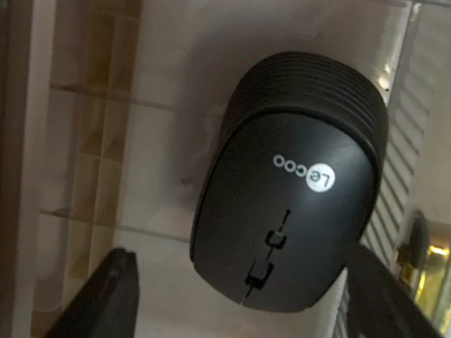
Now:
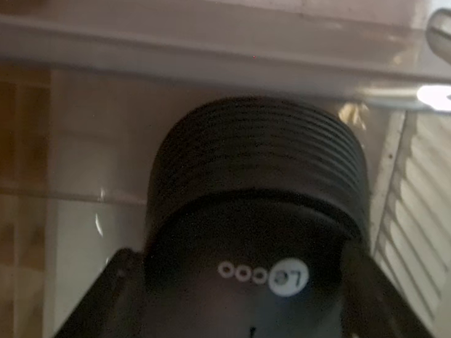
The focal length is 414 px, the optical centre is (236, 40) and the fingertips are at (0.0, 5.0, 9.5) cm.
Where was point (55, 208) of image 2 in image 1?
[133, 117]
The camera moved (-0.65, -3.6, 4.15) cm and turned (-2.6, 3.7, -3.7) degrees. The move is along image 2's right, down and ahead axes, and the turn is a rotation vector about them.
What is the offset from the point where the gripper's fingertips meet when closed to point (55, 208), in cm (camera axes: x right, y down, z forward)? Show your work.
Same point in image 1: (133, 117)
Lens distortion: small
Without the rotation = (133, 117) rotated by (2.6, -3.7, 3.7) degrees = (101, 91)
Disparity in y = 91 − 208 = -117 px
Pixels from centre = 91 − 40 = 51 px
Depth = (focal length × move down − pixels from centre × move ahead) ÷ disparity = (414 × (-3.6) − 51 × 4.15) ÷ (-117) = (-1490.4 − 211.65) ÷ (-117) = -1702.05 ÷ (-117) = 14.5 cm
Right of the camera ≈ -6.3 cm
Down from the camera ≈ 5.5 cm
From the fingertips = (right, down, depth) − fingertips = (-6.3, 5.5, 14.5) − (0.0, 5.0, 9.5) = (-6.3, 0.5, 5.0) cm
Between the fingers? no
